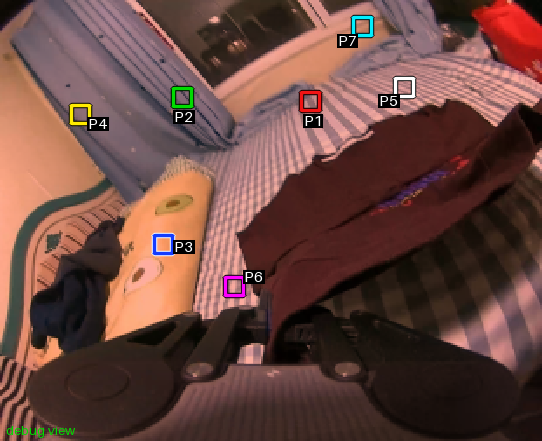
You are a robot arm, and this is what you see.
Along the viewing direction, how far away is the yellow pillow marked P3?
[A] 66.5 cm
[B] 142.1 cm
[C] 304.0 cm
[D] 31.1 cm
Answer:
A
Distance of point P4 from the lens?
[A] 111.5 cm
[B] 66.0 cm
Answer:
A
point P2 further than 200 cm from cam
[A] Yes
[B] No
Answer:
B
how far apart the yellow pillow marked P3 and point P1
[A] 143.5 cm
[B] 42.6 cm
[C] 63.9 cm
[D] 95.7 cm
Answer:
D
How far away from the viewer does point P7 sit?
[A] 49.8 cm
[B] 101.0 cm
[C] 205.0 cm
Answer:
B
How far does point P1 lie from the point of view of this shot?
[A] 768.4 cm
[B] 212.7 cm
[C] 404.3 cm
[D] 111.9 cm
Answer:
D
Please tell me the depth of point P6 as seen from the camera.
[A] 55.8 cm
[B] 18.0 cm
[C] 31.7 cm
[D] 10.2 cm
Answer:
A
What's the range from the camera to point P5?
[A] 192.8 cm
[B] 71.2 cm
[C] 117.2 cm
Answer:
B
